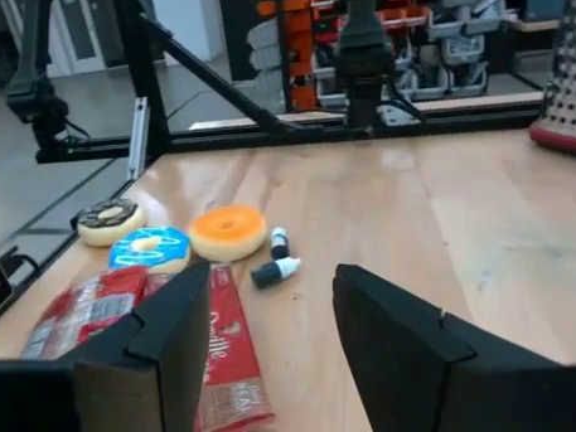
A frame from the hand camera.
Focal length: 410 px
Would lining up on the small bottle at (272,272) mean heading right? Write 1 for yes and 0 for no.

1

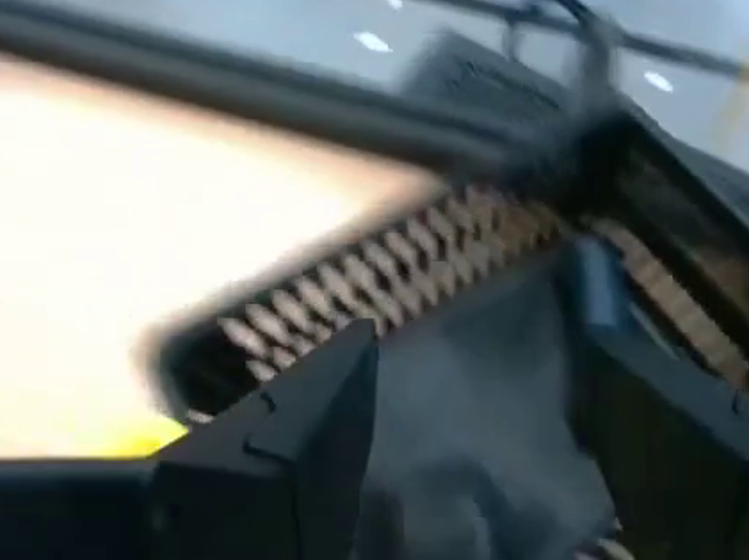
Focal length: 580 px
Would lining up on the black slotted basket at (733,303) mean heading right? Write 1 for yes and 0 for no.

1

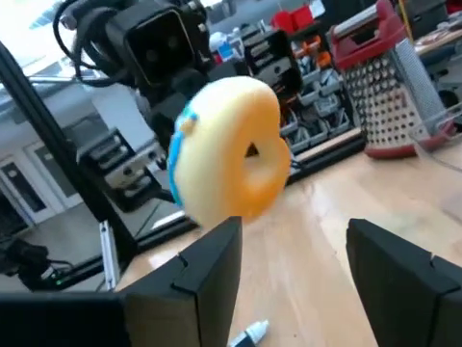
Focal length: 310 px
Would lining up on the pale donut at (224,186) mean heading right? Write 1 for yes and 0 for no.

0

